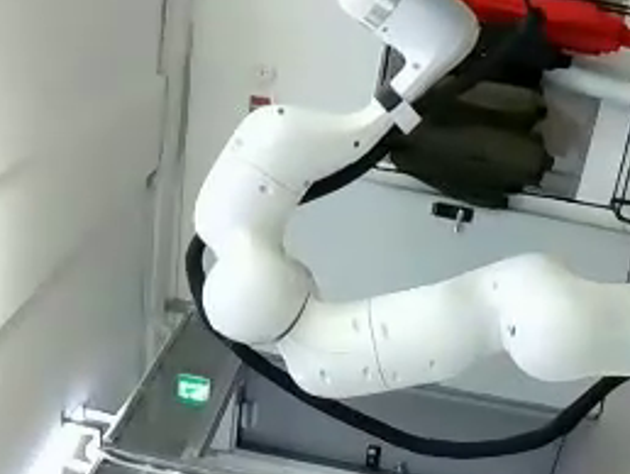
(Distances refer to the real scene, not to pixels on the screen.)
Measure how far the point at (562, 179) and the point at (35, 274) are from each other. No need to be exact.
2.57 m
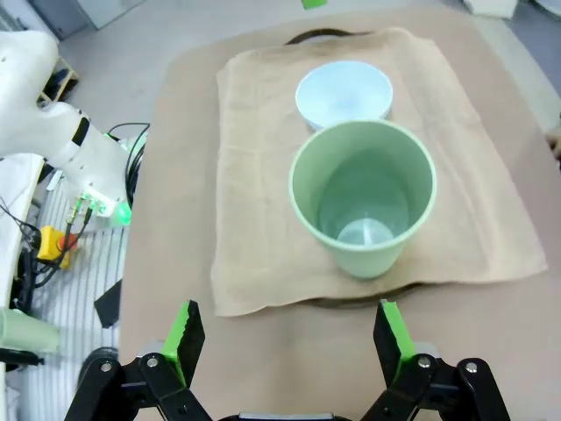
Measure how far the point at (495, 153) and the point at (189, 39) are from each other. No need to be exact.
2.46 m
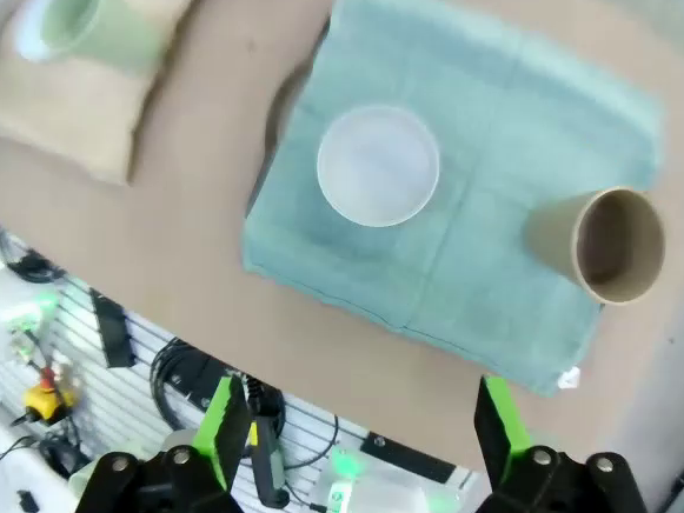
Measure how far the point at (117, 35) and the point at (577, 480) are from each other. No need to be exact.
0.49 m
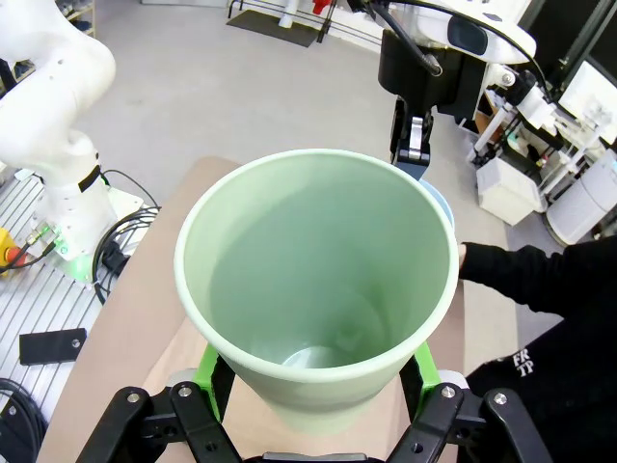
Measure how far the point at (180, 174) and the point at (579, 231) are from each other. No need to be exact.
2.91 m
